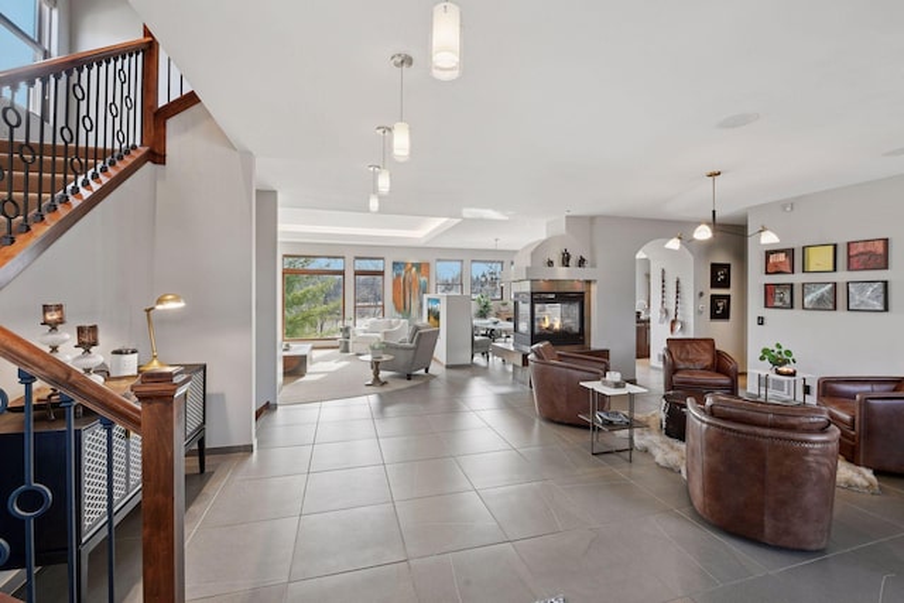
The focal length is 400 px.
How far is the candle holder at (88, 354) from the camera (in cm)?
253.3
